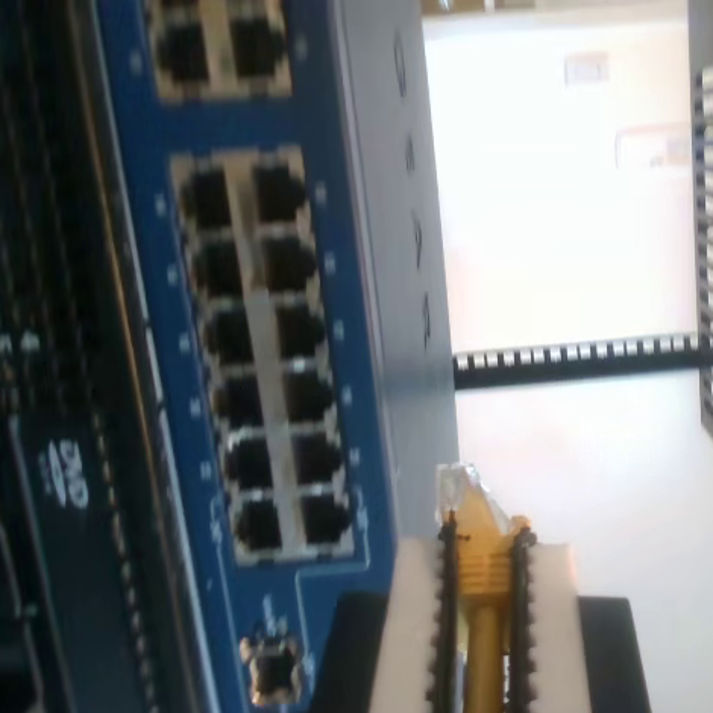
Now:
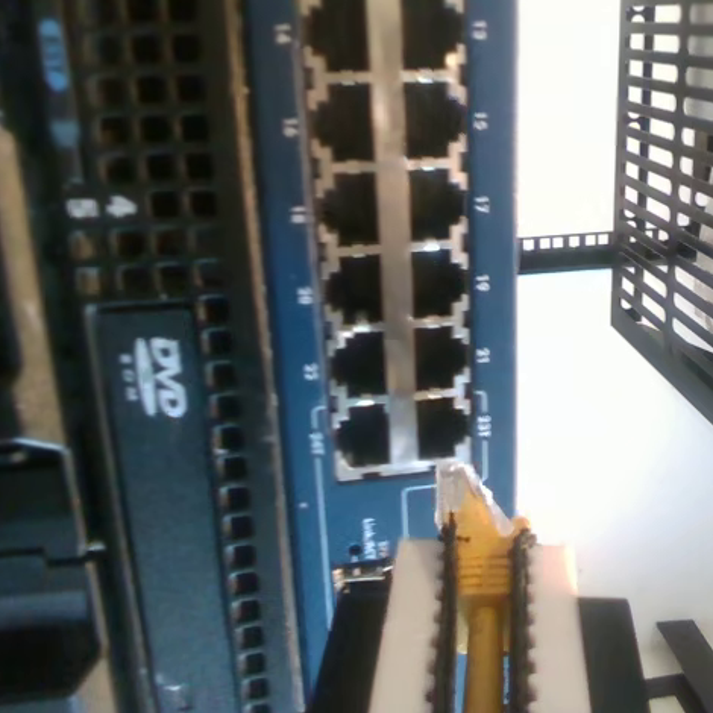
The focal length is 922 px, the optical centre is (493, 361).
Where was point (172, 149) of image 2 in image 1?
[65, 298]
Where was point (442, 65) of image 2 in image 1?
[292, 217]
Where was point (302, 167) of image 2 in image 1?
[185, 304]
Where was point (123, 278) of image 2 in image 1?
[35, 395]
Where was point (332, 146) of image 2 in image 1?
[208, 285]
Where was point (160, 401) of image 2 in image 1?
[69, 493]
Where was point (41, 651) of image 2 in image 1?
out of view
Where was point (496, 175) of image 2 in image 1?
[349, 302]
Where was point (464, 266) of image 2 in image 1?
[330, 380]
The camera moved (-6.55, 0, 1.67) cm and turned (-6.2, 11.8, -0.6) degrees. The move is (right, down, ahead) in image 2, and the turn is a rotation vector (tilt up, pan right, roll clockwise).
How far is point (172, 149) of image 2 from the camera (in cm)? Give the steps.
Match in image 1: (65, 298)
Lens distortion: small
With the camera's turn undone = (65, 298) rotated by (6.2, -11.8, 0.6) degrees = (-202, 175)
Shift in x = -202 - 172 = -374 px
Pixels from centre = -202 - 493 = -695 px
Depth = (focal length · move right - pixels from centre · move ahead) / shift = (922 · (-6.55) - (-695) · 1.67) / (-374) = (-6039.1 - (-1160.65)) / (-374) = -4878.45 / (-374) = 13.0 cm
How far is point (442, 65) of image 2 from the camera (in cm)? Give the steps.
Match in image 1: (292, 217)
Lens distortion: small
With the camera's turn undone = (292, 217) rotated by (6.2, -11.8, 0.6) degrees = (75, 95)
Shift in x = 75 - 442 = -367 px
Pixels from centre = 75 - 493 = -418 px
Depth = (focal length · move right - pixels from centre · move ahead) / shift = (922 · (-6.55) - (-418) · 1.67) / (-367) = (-6039.1 - (-698.06)) / (-367) = -5341.04 / (-367) = 14.6 cm
